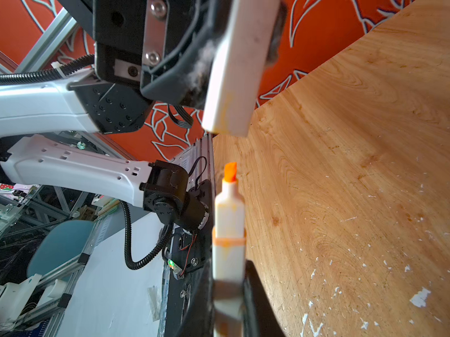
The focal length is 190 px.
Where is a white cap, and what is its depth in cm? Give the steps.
Pixel: (237, 73)
Opposite edges: (214, 59), (264, 70)
Size in pixels = √((264 - 214)² + (70 - 59)²) = 51 px
Physical size ≈ 1.5 cm
Distance from the camera = focal length · physical size / size in pixels = 190 · 1.5 / 51 = 5.6 cm
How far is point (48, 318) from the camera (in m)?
0.541
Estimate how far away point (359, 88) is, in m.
0.386
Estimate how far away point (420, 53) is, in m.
0.351
